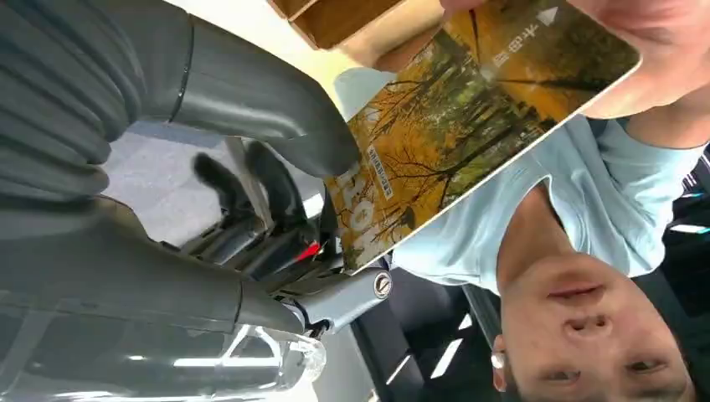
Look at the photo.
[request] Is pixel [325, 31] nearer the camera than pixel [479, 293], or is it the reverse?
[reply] pixel [325, 31]
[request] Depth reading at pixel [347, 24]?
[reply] approx. 0.255 meters
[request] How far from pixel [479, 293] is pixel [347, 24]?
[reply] approx. 3.150 meters
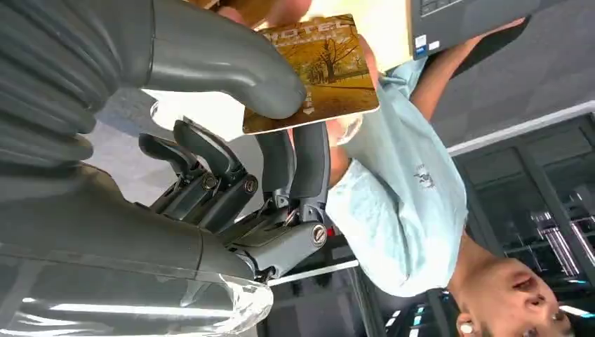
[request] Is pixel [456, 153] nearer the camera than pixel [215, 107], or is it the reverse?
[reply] pixel [215, 107]
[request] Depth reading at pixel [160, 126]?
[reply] approx. 1.682 meters
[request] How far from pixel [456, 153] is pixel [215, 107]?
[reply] approx. 3.494 meters
